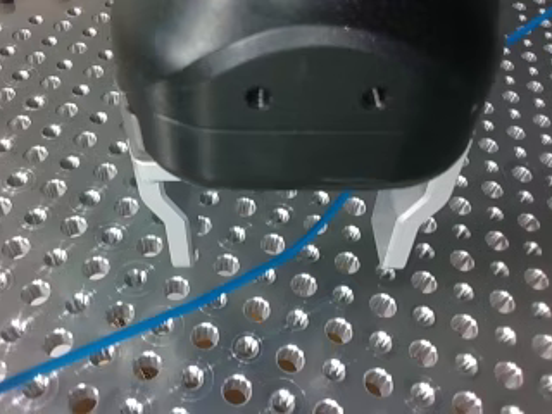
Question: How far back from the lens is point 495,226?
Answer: 8.5 inches

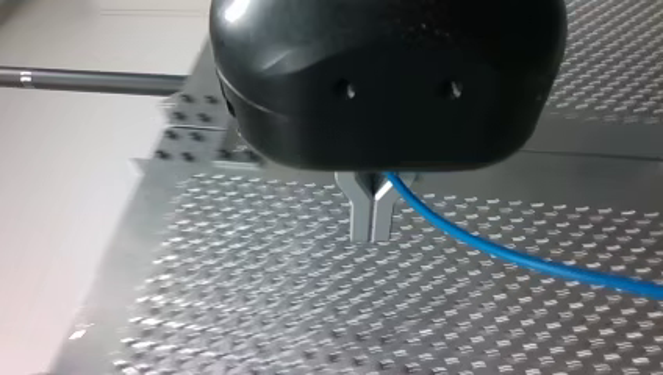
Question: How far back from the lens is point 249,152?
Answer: 20.1 inches

